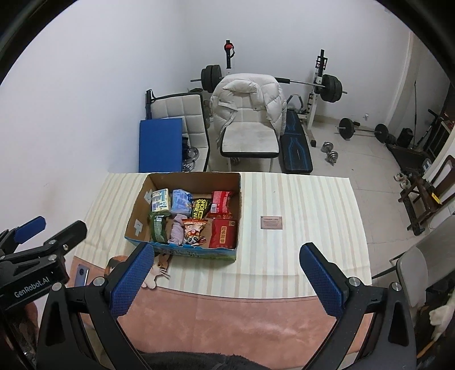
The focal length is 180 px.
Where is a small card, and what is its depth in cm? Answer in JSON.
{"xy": [272, 222], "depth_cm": 54.9}
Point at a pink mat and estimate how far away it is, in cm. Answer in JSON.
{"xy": [227, 322], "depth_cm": 38.4}
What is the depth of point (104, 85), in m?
0.59
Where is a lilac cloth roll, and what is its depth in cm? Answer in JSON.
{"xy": [178, 232], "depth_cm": 50.6}
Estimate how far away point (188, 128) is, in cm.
112.7
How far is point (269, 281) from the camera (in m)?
0.44
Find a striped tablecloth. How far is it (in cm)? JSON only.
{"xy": [307, 199], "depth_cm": 58.4}
